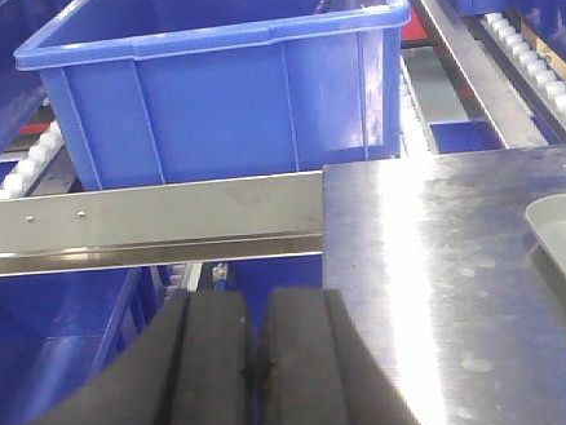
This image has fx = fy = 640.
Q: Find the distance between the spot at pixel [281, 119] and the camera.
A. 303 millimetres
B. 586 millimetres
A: B.
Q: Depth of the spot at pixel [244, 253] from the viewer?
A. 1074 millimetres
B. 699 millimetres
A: B.
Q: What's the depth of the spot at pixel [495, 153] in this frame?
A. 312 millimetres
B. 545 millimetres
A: B.
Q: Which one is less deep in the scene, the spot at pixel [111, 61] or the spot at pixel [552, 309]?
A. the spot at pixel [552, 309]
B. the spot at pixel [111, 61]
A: A.
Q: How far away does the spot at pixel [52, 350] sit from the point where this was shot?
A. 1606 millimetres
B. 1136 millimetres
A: B.
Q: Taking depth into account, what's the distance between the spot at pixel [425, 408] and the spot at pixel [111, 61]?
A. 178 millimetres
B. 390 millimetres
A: B.
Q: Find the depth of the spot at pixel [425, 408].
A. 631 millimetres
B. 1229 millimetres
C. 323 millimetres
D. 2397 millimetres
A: C.
